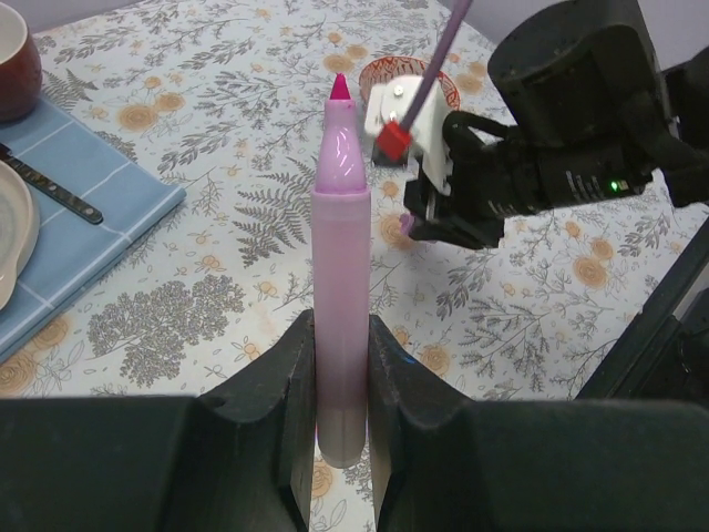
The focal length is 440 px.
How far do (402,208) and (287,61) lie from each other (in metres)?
0.258

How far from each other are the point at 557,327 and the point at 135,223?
0.421 metres

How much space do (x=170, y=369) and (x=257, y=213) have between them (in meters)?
0.173

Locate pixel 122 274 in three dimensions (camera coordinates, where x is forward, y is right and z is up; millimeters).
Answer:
(389, -201, -4)

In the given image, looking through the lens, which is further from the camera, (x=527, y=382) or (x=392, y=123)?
(x=527, y=382)

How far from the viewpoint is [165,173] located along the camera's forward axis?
44.7 cm

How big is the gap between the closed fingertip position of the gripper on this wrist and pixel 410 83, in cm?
19.0

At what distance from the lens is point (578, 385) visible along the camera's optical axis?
413mm

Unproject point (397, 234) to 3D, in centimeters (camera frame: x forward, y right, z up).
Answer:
(46.0, 5.4, 3.7)

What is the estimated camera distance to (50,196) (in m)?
0.408

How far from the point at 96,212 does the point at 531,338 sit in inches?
17.10

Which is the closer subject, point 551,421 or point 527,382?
point 551,421

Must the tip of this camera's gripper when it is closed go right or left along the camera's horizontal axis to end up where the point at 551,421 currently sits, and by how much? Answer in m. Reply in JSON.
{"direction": "right", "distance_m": 0.017}

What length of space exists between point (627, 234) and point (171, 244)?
0.515 metres

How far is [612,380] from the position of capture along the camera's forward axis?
0.421 metres

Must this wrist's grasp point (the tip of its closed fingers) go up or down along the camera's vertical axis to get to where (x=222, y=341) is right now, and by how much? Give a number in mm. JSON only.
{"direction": "down", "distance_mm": 44}

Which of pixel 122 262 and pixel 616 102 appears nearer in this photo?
pixel 616 102

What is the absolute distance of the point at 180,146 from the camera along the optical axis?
0.466 meters

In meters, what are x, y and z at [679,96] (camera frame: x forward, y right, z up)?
(0.242, 0.188, 0.097)

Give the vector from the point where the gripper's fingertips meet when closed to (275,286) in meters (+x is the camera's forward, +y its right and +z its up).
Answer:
(0.259, -0.065, 0.003)

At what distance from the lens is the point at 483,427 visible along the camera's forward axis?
0.033 metres

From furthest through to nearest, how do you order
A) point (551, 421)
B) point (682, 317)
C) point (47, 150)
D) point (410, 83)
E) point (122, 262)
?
point (682, 317), point (47, 150), point (122, 262), point (410, 83), point (551, 421)

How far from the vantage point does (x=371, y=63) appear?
496mm

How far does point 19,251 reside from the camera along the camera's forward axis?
355 mm

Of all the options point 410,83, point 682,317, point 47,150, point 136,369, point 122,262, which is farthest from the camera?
point 682,317

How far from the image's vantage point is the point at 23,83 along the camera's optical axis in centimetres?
40.9

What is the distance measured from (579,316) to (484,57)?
40.9 cm
